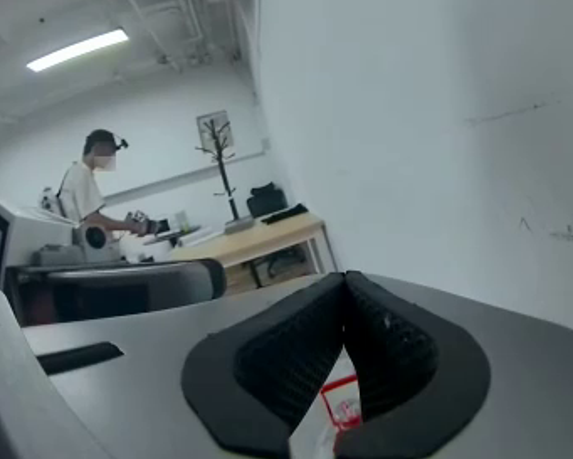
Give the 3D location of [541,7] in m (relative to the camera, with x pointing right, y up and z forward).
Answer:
(0.182, 0.146, 0.076)

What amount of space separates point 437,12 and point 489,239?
0.910 ft

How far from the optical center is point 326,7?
415mm

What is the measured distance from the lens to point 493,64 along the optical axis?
146 millimetres

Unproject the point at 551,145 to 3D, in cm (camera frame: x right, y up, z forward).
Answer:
(21.5, 5.2, 13.1)

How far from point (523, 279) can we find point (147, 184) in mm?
3984

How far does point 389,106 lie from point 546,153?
265 millimetres

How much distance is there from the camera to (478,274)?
301mm

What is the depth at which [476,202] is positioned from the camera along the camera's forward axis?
0.253 metres

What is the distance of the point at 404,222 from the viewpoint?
466 millimetres

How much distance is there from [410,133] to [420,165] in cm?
5.2

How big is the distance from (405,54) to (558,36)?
0.210 metres

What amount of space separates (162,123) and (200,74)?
0.880 meters

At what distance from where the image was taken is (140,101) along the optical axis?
3179 millimetres

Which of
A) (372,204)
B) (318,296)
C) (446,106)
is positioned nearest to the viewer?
(318,296)

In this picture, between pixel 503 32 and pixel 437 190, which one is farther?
pixel 437 190

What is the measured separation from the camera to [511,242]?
0.221m

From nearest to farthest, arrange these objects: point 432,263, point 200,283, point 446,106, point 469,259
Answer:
point 200,283, point 446,106, point 469,259, point 432,263

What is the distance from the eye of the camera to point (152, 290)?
0.143m

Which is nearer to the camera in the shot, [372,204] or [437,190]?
[437,190]

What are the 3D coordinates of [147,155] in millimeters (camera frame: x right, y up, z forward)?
(-2012, 932, 3398)

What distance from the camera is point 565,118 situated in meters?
0.109

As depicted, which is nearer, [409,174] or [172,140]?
[409,174]
